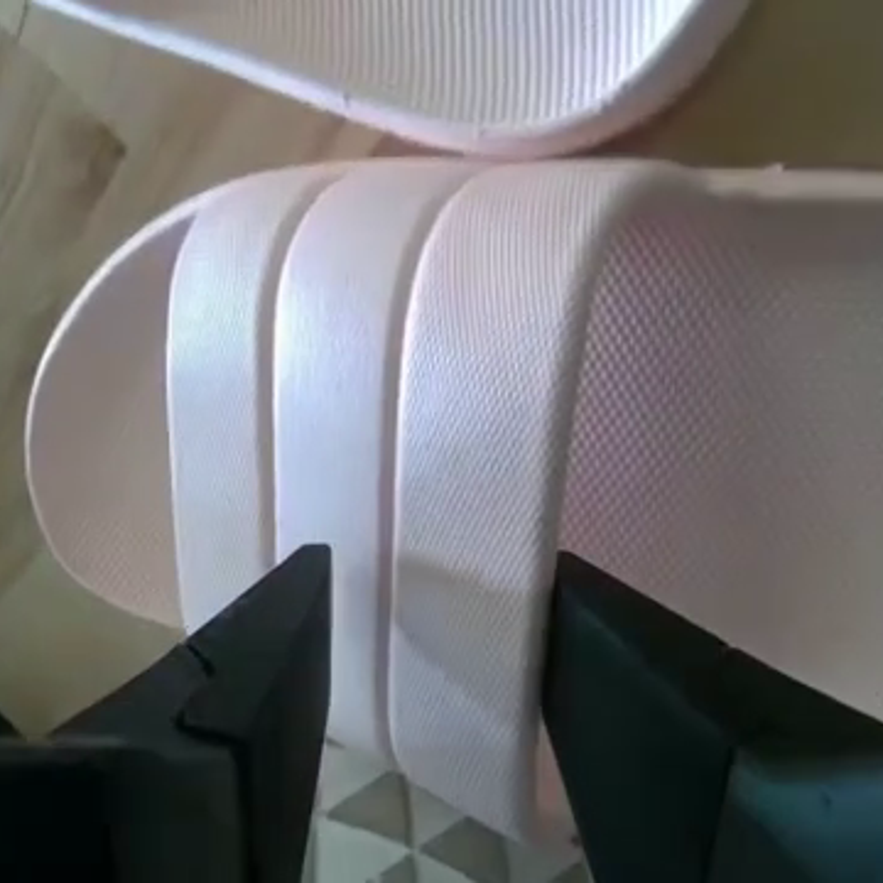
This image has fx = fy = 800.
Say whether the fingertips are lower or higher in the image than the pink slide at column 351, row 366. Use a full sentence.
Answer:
In the image, the fingertips appear lower than the pink slide at column 351, row 366.
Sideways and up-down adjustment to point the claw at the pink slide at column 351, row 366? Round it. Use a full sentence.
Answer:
You point straight at the pink slide at column 351, row 366 after moving 0 in left and 1 in up.
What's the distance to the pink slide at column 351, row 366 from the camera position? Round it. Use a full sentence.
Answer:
The estimated depth of the pink slide at column 351, row 366 from the camera is 4 in.
